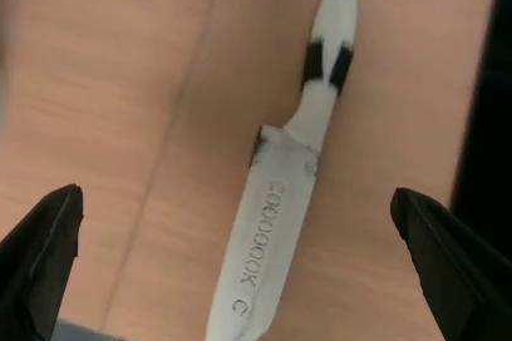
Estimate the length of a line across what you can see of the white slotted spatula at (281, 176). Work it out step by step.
Actual size ≈ 4.5 cm
Edge pixels: (251, 167), (312, 186)
Apparent size = sqrt((312 - 251)^2 + (186 - 167)^2) = 64 px
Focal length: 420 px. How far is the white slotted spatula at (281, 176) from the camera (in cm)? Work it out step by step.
Depth = focal length * actual size / apparent size = 420 * 4.5 / 64 = 29.5 cm
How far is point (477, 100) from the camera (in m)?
0.31
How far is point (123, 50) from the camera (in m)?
0.34
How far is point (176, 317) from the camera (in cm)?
30.0
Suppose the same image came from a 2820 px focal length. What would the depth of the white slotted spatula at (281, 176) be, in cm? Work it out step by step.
Depth = focal length * actual size / apparent size = 2820 * 4.5 / 64 = 198.3 cm
